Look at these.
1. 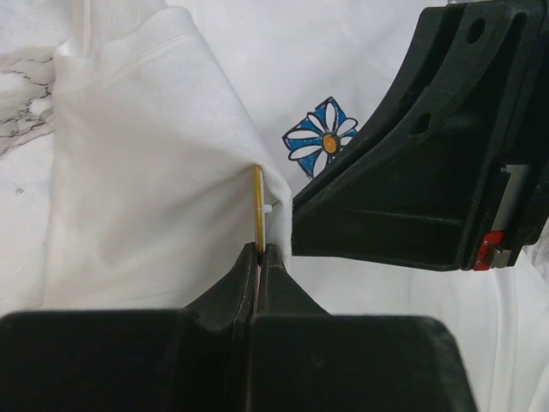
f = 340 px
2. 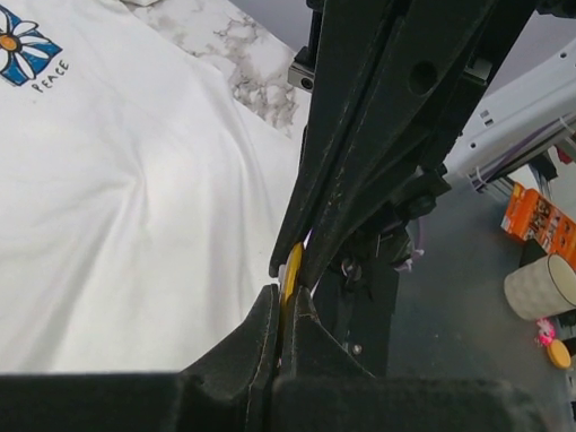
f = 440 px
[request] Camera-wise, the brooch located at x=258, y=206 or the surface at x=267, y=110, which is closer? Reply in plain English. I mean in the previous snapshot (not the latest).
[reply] The brooch located at x=258, y=206 is the nearer one.
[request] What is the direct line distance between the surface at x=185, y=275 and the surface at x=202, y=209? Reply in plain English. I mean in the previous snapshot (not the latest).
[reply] It's about 0.042 meters.
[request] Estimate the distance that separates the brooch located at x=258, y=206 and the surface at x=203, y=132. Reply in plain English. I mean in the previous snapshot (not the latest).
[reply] I get 0.056 meters.
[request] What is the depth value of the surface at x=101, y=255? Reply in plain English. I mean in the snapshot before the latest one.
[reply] I'd estimate 0.208 meters.
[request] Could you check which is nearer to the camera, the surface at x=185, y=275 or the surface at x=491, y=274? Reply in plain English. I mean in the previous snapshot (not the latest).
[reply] Closer: the surface at x=185, y=275
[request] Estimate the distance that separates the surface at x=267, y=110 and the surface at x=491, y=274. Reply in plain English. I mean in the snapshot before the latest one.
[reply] Looks like 0.293 meters.
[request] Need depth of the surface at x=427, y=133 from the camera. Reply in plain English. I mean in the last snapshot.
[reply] Looks like 0.171 meters.
